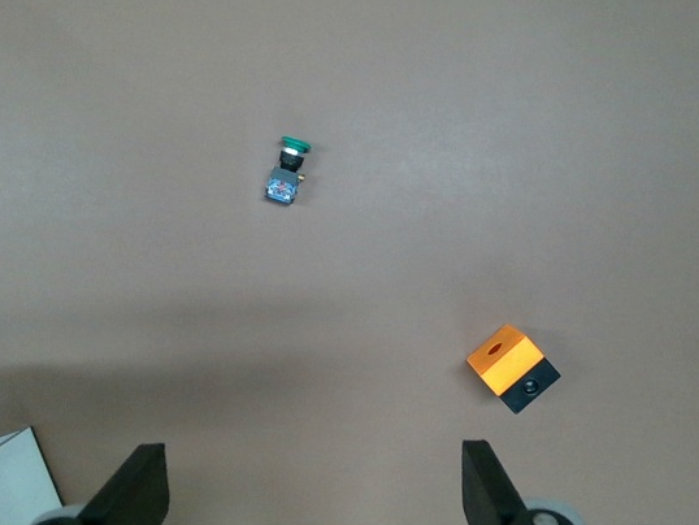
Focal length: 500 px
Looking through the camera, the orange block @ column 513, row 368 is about 0.586 m away.
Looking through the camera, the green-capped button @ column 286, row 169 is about 0.621 m away.
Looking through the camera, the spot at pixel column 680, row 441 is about 0.674 m away.
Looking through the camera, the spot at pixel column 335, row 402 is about 0.670 m away.
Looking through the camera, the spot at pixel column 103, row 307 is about 0.657 m away.
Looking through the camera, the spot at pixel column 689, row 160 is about 0.640 m away.
